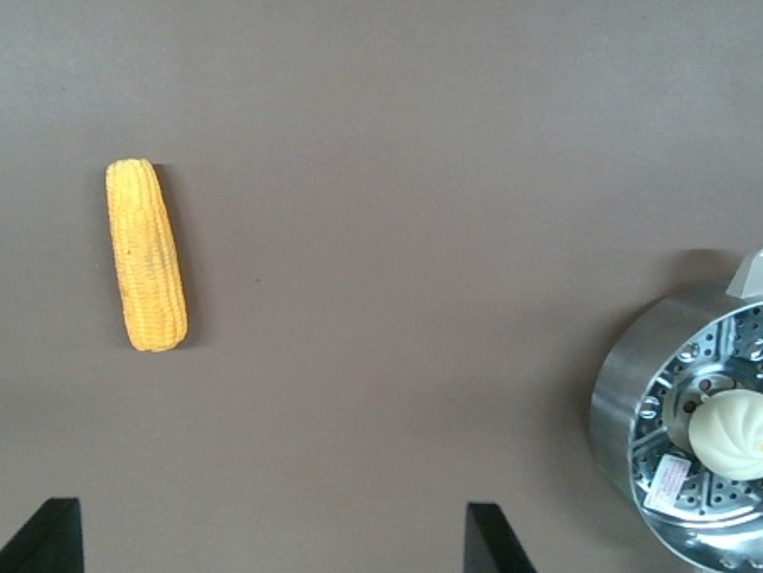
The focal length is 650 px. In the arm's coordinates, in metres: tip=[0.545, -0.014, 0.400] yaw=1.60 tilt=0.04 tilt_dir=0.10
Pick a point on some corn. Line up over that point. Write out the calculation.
Corn: at (144, 248)
Spot straight below the gripper: (304, 277)
Gap right in the picture ≈ -0.124 m
Gap up in the picture ≈ 0.033 m
Picture right, in the arm's axes = (cos(yaw), sin(yaw)) = (cos(1.60), sin(1.60)) = (-0.029, 1.000)
Picture up, in the arm's axes = (-sin(yaw), cos(yaw)) = (-1.000, -0.029)
Move = gap right × picture right + gap up × picture up = -0.124 × (-0.029, 1.000) + 0.033 × (-1.000, -0.029) = (-0.029, -0.125) m
Goal = tip + move = (0.545, -0.014) + (-0.029, -0.125) = (0.516, -0.139) m
Length of the move = √((-0.029)² + (-0.125)²) = 0.128 m
Already lined up (within 0.02 m)? 0.128 ≥ 0.02, so no
